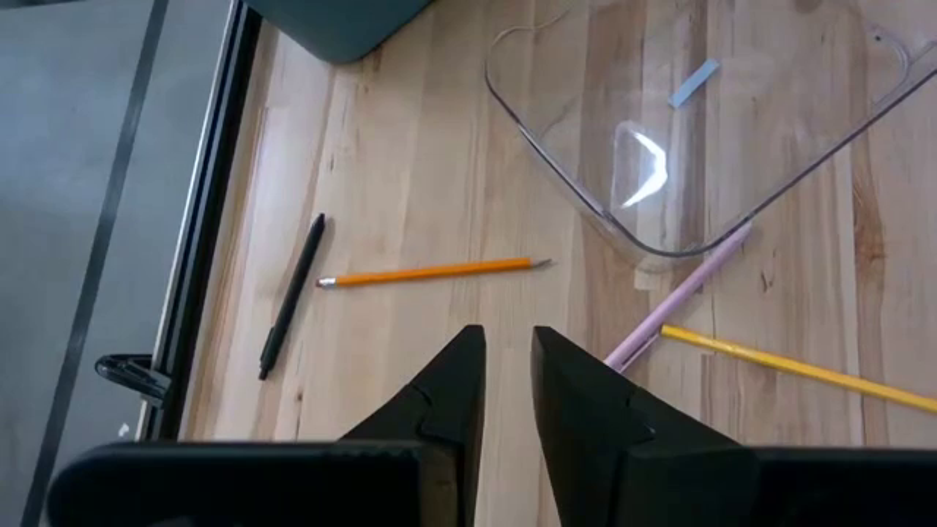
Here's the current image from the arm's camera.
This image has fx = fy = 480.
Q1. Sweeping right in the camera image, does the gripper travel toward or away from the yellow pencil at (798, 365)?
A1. Toward

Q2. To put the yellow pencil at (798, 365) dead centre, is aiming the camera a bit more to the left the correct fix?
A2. No

